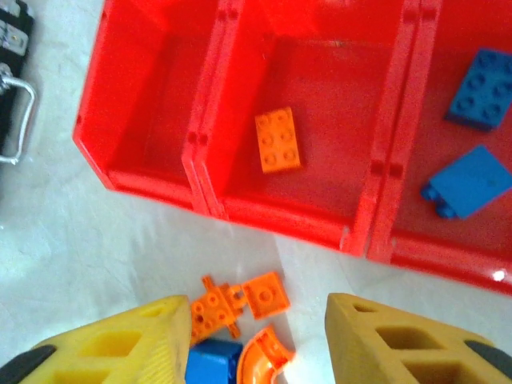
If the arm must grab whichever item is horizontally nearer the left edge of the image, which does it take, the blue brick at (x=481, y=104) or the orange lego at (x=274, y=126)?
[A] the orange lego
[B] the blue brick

A

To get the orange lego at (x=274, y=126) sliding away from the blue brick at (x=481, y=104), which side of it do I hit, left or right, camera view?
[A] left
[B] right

B

